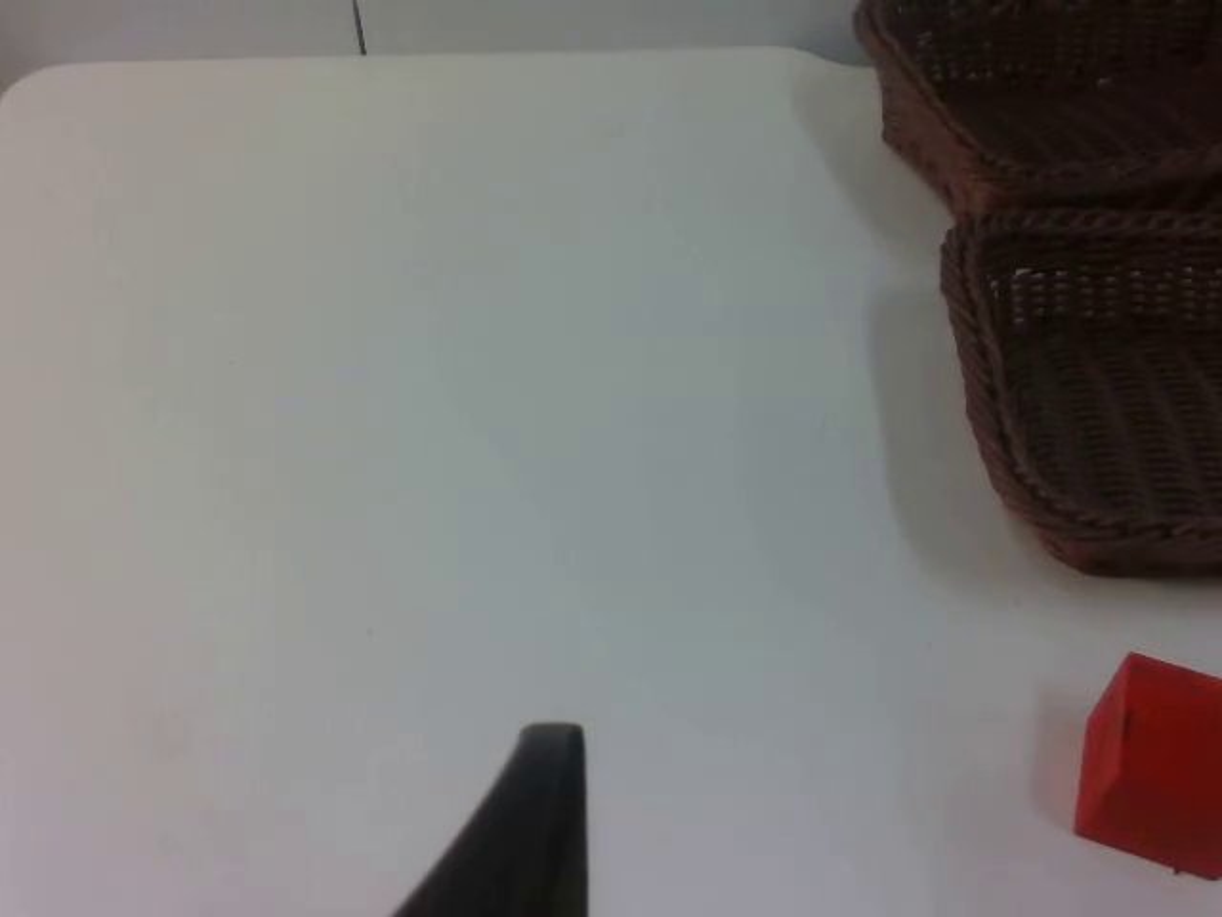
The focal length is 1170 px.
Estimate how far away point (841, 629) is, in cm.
47.0
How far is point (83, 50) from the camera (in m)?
0.72
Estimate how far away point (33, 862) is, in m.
0.40
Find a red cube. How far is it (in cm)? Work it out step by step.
Position in the image: (1152, 759)
Edge pixels: (1147, 857), (1170, 663)
Size in pixels = √((1170 - 1147)² + (857 - 663)²) = 195 px
Physical size ≈ 6.7 cm
Distance from the camera = focal length · physical size / size in pixels = 1170 · 6.7 / 195 = 40.2 cm
